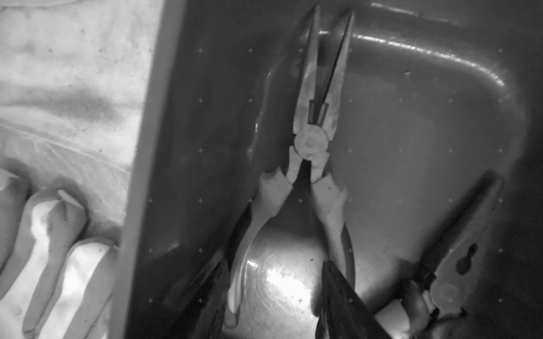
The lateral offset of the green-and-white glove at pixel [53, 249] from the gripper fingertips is 5.2 in left.
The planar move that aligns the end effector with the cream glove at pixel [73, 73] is 4.6 in left and 3.2 in up.
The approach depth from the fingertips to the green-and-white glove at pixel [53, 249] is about 0.7 in.
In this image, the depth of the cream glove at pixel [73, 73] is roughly 4.4 in.
